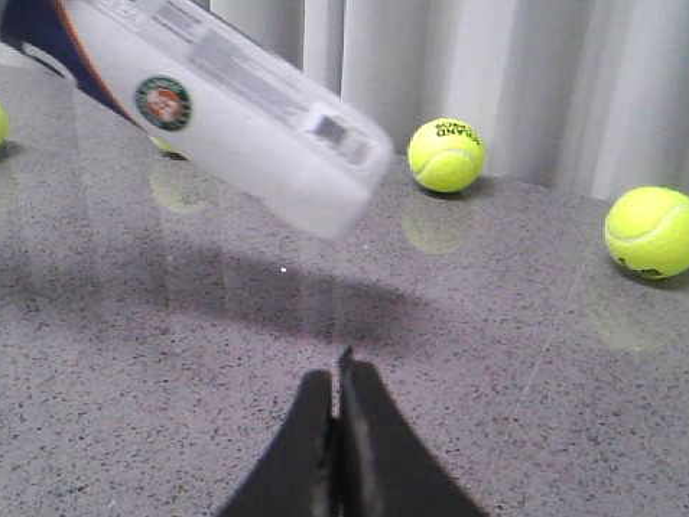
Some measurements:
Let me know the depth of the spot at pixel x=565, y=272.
21.5 in.
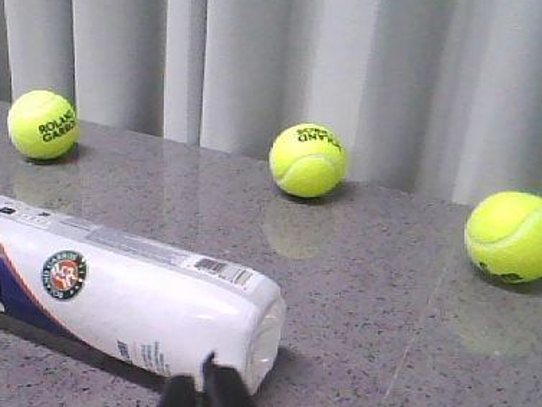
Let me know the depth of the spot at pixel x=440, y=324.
19.6 in.
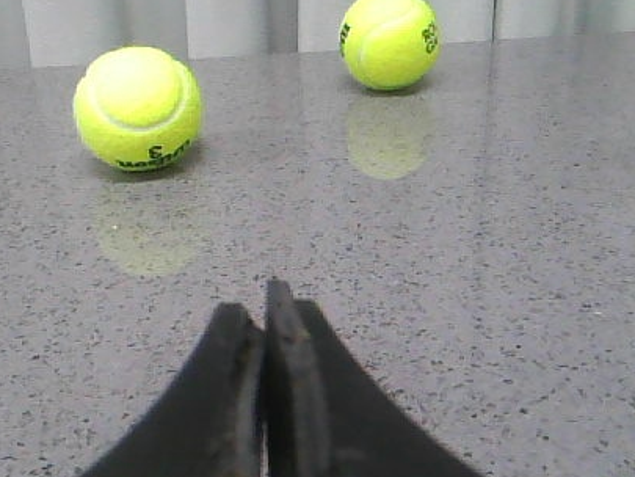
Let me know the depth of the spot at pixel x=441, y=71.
22.7 in.
